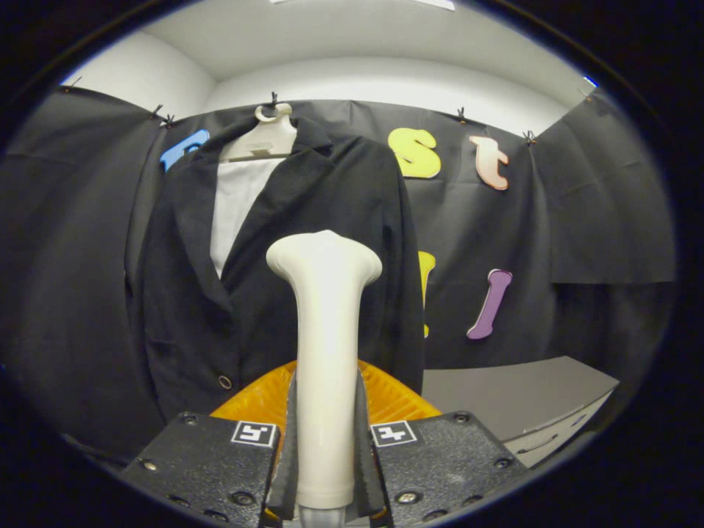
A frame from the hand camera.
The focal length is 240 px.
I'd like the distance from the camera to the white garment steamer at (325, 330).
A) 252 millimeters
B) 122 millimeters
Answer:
B
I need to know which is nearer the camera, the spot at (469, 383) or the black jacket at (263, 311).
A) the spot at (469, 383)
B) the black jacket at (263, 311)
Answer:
B
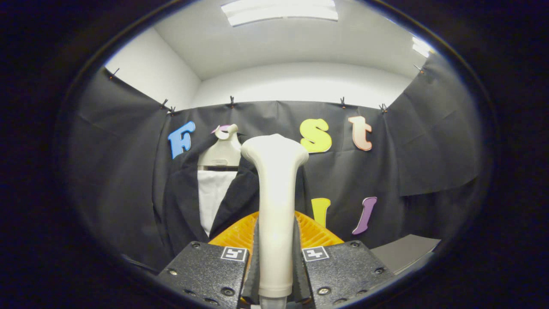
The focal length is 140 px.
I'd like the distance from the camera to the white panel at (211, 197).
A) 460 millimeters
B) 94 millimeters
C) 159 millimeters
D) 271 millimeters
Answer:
D
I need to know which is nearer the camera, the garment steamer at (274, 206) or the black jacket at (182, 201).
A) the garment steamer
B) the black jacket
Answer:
A
